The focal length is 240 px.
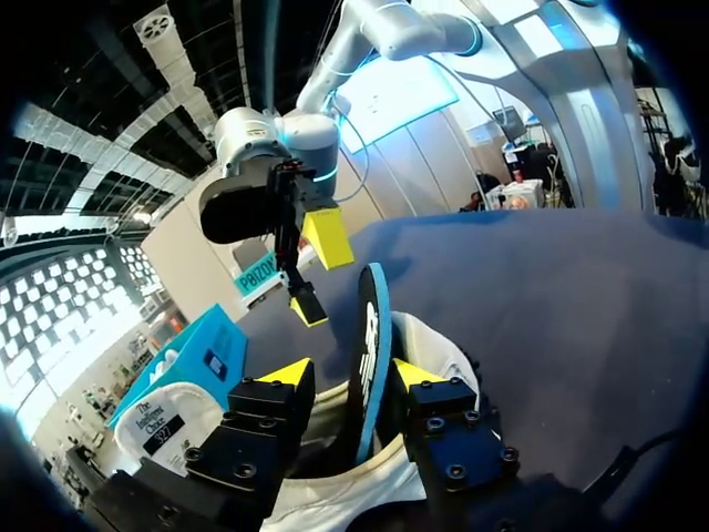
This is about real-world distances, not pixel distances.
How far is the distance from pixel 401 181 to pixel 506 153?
121.7 cm

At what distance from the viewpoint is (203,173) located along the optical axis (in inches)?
212.14

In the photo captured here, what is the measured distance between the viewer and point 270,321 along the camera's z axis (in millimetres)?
633

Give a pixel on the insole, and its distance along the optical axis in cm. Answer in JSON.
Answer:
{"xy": [371, 345], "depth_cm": 10.4}

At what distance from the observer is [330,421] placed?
13.8cm

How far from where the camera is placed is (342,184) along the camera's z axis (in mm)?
2043

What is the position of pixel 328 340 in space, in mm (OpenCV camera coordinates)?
(-41, 117, 383)

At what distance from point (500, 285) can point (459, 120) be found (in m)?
3.063

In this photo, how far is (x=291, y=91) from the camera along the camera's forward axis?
4.638 m

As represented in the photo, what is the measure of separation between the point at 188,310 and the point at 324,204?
2672mm

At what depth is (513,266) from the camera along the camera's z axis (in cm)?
26.7

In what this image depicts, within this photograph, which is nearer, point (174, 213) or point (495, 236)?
point (495, 236)

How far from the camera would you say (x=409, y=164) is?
2240 mm

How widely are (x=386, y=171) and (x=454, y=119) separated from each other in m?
1.413

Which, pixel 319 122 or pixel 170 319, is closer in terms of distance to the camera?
pixel 319 122

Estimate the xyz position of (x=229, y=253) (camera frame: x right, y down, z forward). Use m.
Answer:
(-1.224, -0.181, 2.104)

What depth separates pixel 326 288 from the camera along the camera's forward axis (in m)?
0.610

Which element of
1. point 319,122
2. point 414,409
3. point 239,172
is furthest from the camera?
point 319,122
